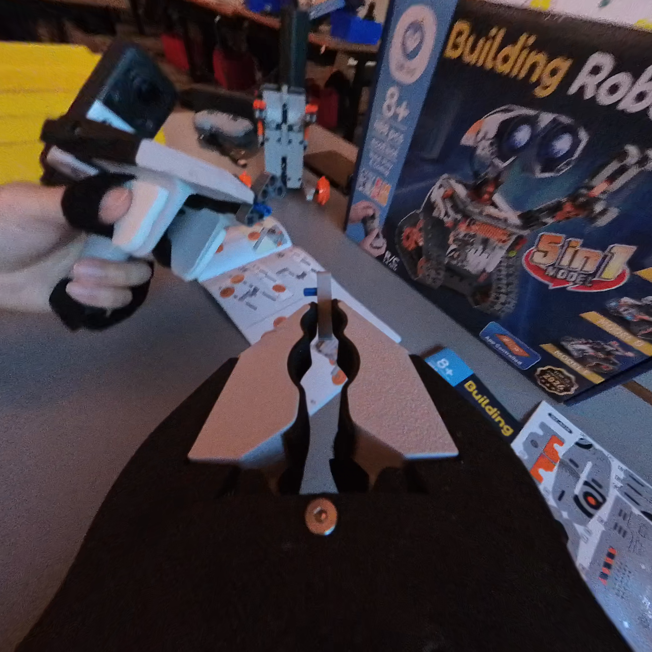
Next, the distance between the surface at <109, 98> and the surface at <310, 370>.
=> They're about 247 millimetres apart.
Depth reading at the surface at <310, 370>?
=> 245 millimetres or so.
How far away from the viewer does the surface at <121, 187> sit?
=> That's 146 millimetres.
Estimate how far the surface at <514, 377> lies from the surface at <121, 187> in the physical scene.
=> Looks like 347 millimetres.
